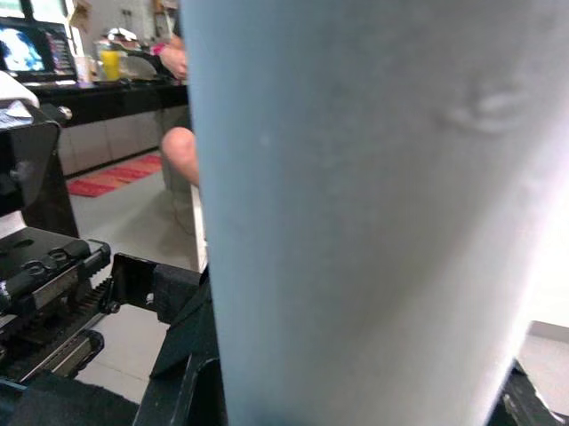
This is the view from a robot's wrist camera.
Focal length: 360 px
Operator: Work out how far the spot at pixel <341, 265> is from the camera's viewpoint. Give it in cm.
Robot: 5.0
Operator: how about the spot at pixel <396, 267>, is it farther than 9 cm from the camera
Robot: No.
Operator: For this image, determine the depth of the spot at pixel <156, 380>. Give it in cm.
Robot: 6.7
